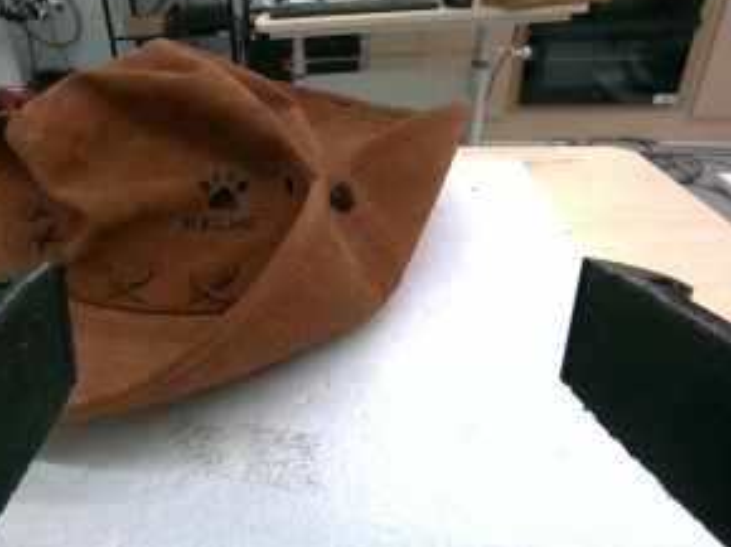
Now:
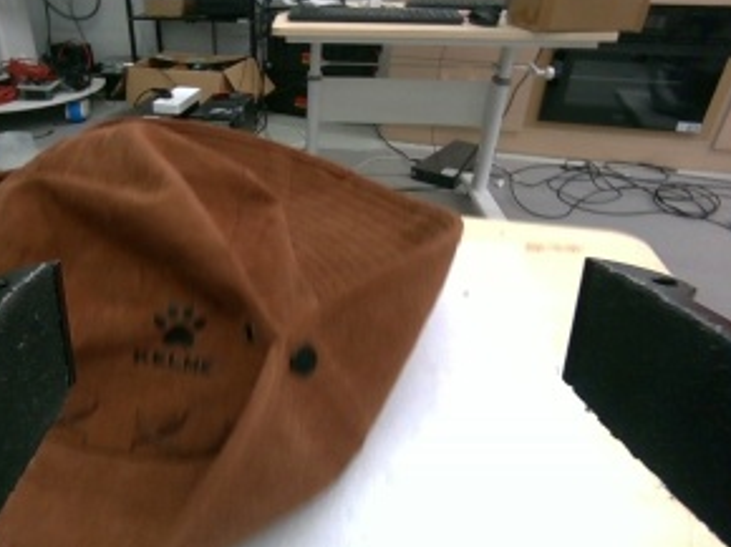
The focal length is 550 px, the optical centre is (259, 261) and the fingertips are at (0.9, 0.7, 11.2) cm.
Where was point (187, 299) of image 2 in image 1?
[228, 167]
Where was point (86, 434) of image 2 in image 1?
[145, 299]
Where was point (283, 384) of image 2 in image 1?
[326, 212]
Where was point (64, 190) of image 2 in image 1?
[109, 80]
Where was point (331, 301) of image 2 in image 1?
[360, 150]
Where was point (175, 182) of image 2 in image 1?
[208, 64]
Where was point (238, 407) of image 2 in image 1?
[283, 235]
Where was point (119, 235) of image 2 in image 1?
[161, 118]
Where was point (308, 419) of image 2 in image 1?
[352, 247]
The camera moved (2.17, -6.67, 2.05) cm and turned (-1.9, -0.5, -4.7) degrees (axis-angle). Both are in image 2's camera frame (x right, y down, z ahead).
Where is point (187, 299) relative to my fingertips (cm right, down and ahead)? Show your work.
Same point in image 1: (228, 167)
Lens distortion: small
Without the rotation = (228, 167) rotated by (1.9, 0.5, 4.7) degrees = (241, 146)
Parallax in y = 146 - 299 = -153 px
Pixels from centre = 146 - 261 = -115 px
Depth = (focal length * move down - pixels from centre * move ahead) / parallax = (550 * (-6.67) - (-115) * 2.05) / (-153) = (-3668.5 - (-235.75)) / (-153) = -3432.75 / (-153) = 22.4 cm
Right of the camera = (x - centre x) * depth / focal length = (187 - 259) * 22.4 / 550 = -2.9 cm
Down from the camera = (y - centre y) * depth / focal length = (299 - 261) * 22.4 / 550 = 1.5 cm
Offset = (right, down, depth) - fingertips = (-2.9, 1.5, 22.4) - (0.9, 0.7, 11.2) = (-3.8, 0.8, 11.2) cm
Would the fingertips close on that exact spot? no
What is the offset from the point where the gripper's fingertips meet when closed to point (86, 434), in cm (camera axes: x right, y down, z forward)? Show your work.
Same point in image 1: (145, 299)
Lens distortion: small
Without the rotation = (145, 299) rotated by (1.9, 0.5, 4.7) degrees = (148, 271)
Parallax in y = 271 - 434 = -163 px
Pixels from centre = 271 - 261 = 10 px
Depth = (focal length * move down - pixels from centre * move ahead) / parallax = (550 * (-6.67) - 10 * 2.05) / (-163) = (-3668.5 - 20.5) / (-163) = -3689 / (-163) = 22.6 cm
Right of the camera = (x - centre x) * depth / focal length = (86 - 259) * 22.6 / 550 = -7.1 cm
Down from the camera = (y - centre y) * depth / focal length = (434 - 261) * 22.6 / 550 = 7.1 cm
Offset = (right, down, depth) - fingertips = (-7.1, 7.1, 22.6) - (0.9, 0.7, 11.2) = (-8.0, 6.4, 11.4) cm
Would the fingertips close on that exact spot? no
